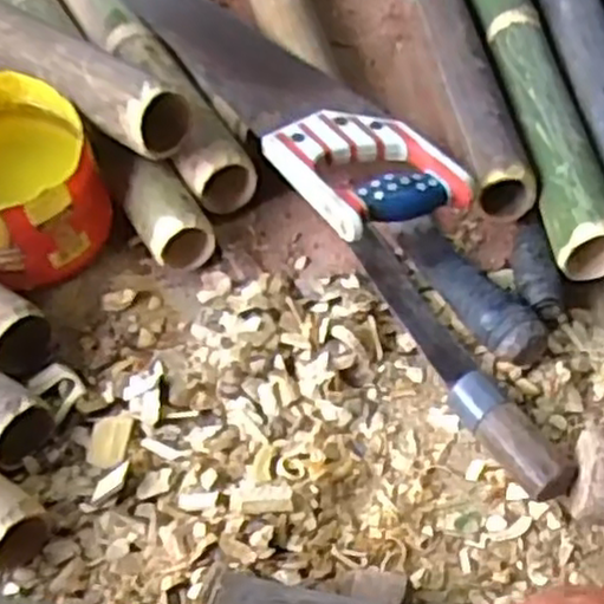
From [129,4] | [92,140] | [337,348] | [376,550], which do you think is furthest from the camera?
[129,4]

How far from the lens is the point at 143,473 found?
594mm

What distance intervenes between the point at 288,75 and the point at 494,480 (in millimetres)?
400

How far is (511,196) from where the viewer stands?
2.257 feet

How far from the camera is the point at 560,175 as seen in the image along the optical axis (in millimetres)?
677

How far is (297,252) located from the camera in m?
0.729

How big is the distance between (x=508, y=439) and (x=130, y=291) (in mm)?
339

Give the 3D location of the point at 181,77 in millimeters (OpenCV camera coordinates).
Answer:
(-101, -192, 783)

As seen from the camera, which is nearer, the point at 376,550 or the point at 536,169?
the point at 376,550

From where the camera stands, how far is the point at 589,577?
0.536 metres

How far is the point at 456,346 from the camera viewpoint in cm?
63.9

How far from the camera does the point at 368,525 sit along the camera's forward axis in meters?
0.572

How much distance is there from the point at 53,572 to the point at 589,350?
433mm

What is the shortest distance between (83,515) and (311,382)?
0.190 m

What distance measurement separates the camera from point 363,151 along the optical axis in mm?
697

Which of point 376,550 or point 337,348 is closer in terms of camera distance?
point 376,550

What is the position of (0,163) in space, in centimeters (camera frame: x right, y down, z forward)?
(-24.5, -10.9, 74.9)

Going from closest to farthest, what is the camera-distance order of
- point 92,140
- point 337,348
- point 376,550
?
1. point 376,550
2. point 337,348
3. point 92,140

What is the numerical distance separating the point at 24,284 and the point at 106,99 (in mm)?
166

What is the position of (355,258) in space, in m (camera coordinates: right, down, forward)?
(0.047, -0.034, 0.704)

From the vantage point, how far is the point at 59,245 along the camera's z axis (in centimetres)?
69.8

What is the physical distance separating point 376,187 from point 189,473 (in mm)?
261
